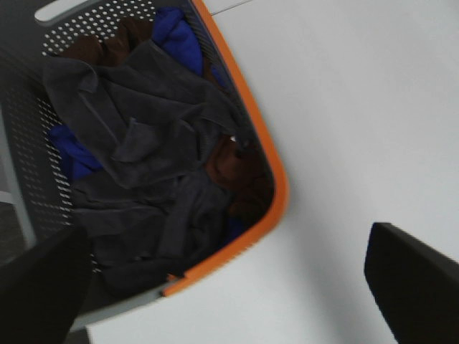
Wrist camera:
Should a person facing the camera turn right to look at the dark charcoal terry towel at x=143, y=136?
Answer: yes
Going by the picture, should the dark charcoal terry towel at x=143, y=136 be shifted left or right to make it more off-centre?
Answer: left
